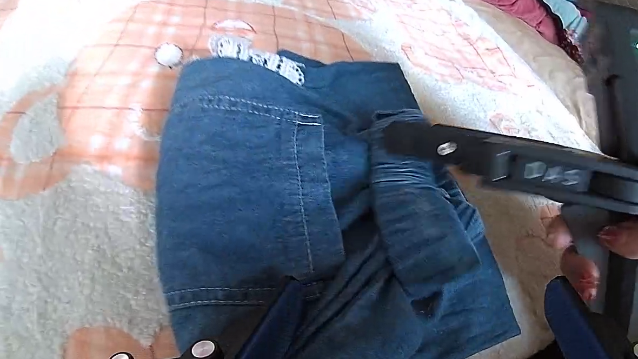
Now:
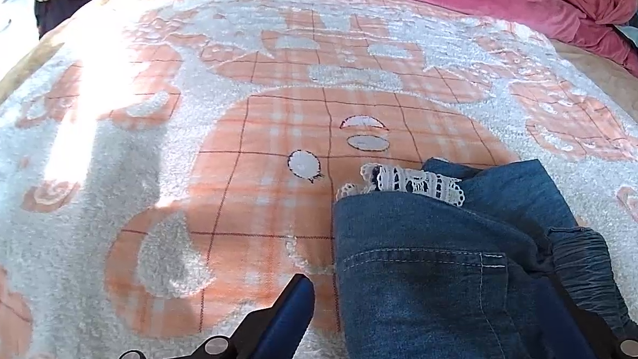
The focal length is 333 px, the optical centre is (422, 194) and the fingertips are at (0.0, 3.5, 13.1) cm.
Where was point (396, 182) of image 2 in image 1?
[238, 54]
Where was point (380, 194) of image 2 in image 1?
[219, 59]
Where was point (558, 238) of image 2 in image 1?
[383, 118]
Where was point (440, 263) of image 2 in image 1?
[255, 113]
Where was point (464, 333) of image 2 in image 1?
[264, 175]
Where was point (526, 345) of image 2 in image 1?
[333, 199]
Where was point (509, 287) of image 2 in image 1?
[325, 144]
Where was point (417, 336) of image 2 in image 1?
[214, 171]
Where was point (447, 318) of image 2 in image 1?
[251, 158]
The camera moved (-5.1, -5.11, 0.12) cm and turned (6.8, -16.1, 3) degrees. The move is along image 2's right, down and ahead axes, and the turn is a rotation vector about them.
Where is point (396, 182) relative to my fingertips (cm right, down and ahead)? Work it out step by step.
Match in image 1: (238, 54)
Lens distortion: too large to triangulate
Estimated depth ≈ 20.1 cm
Right of the camera = (x − centre x) × depth / focal length = (396 − 422) × 20.1 / 333 = -1.6 cm
Down from the camera = (y − centre y) × depth / focal length = (182 − 194) × 20.1 / 333 = -0.7 cm
From the fingertips = (right, down, depth) − fingertips = (-1.6, -0.7, 20.1) − (0.0, 3.5, 13.1) = (-1.6, -4.2, 7.0) cm
Between the fingers? no
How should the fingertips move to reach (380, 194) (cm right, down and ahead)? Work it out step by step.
Match in image 1: (219, 59)
Lens distortion: too large to triangulate
Estimated depth ≈ 18.0 cm
Right of the camera = (x − centre x) × depth / focal length = (380 − 422) × 18.0 / 333 = -2.3 cm
Down from the camera = (y − centre y) × depth / focal length = (194 − 194) × 18.0 / 333 = 0.0 cm
From the fingertips = (right, down, depth) − fingertips = (-2.3, 0.0, 18.0) − (0.0, 3.5, 13.1) = (-2.3, -3.5, 4.9) cm
Between the fingers? no
